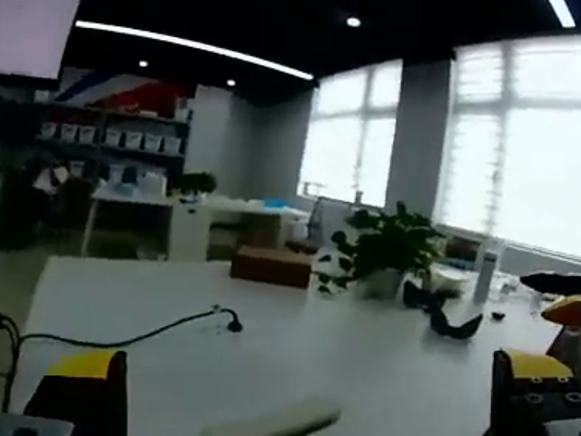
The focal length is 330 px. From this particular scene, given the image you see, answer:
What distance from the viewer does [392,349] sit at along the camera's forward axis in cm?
78.1

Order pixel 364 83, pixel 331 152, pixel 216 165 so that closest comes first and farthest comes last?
pixel 364 83, pixel 331 152, pixel 216 165

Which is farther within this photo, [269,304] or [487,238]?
[487,238]

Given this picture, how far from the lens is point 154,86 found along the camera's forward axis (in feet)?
17.84

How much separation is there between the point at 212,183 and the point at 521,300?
3.26m

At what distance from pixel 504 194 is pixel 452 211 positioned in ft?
1.77

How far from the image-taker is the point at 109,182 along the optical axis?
3539 millimetres

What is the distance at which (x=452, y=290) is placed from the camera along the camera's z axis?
127.4cm

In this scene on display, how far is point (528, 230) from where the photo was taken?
2072 millimetres

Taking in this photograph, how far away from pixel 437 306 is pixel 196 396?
76.0 cm

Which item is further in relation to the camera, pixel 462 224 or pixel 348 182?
pixel 348 182

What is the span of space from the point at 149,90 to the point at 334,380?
6.12 metres

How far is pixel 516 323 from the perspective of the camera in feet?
3.18

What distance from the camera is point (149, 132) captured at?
5.36 metres

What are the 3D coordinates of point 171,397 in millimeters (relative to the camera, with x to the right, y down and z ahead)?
(-218, 319, 495)

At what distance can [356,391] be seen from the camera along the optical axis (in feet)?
1.94

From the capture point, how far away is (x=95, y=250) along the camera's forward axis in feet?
11.30

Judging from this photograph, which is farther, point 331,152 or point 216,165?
point 216,165

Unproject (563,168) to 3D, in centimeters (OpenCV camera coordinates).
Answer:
(204.0, -35.8, 182.3)

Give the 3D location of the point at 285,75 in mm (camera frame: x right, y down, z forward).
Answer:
(-137, -2561, 5529)

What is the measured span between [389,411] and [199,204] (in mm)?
2976

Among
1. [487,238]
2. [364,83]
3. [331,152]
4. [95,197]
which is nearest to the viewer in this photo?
[487,238]

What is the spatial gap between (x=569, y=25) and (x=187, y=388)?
2837mm
